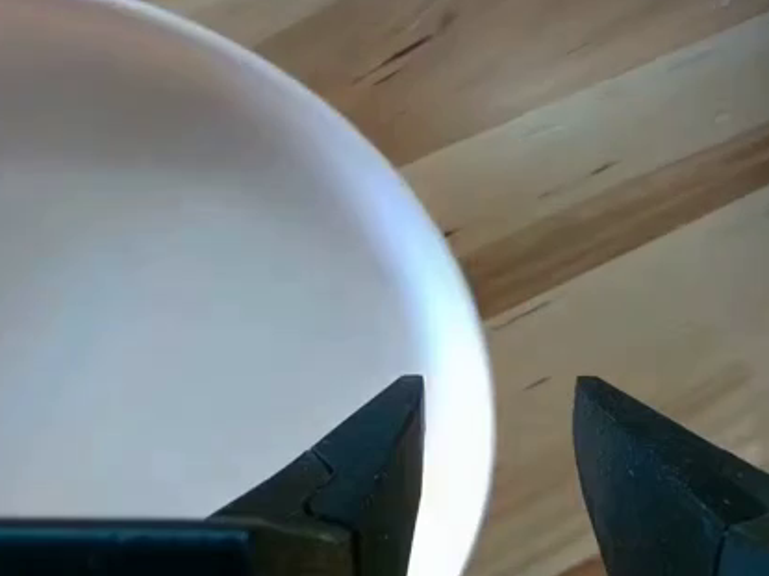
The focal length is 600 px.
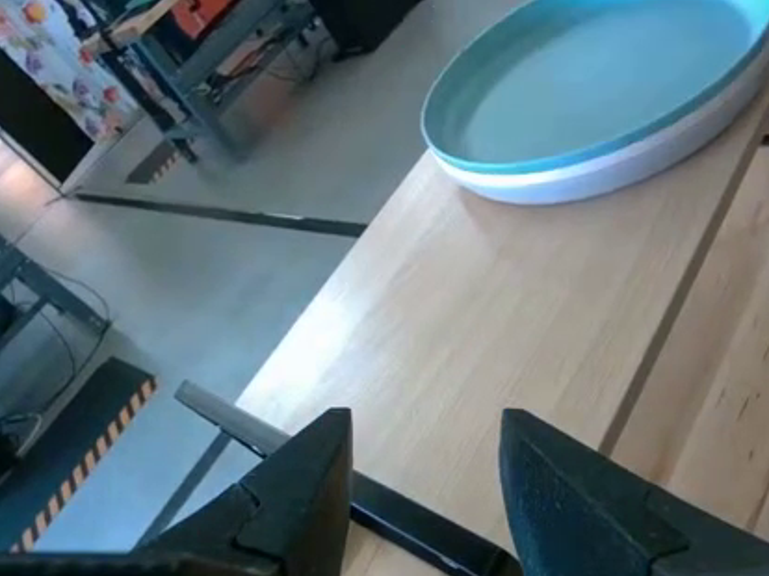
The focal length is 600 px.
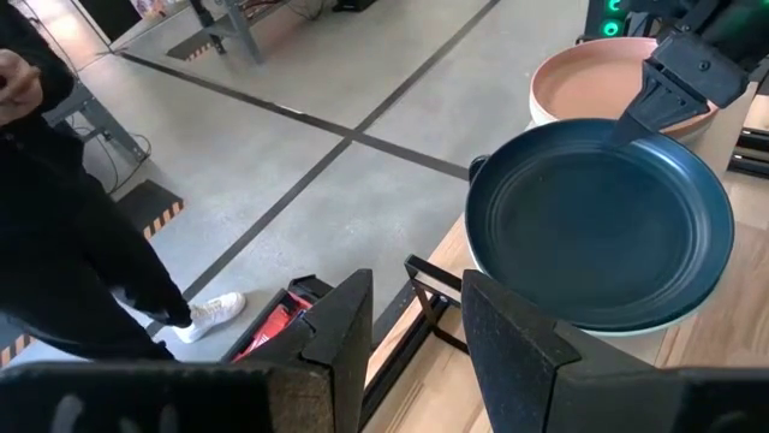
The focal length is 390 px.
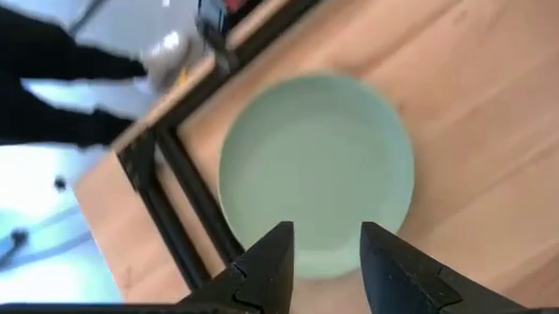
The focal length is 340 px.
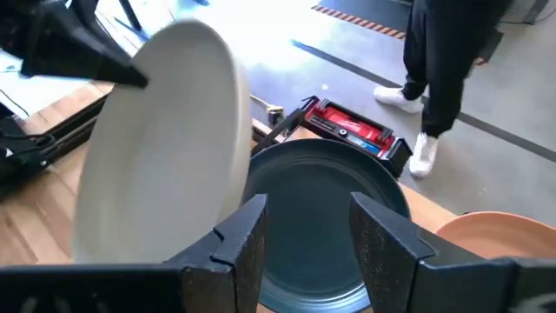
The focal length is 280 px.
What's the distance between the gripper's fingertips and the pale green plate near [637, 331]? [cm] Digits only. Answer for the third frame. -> 23.3
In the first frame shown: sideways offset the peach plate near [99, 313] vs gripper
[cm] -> 8.7 left
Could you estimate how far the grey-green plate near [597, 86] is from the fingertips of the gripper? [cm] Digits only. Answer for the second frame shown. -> 31.5
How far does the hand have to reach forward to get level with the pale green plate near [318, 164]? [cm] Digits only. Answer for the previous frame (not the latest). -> 25.2
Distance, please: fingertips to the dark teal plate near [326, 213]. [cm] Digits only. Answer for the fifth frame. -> 21.1
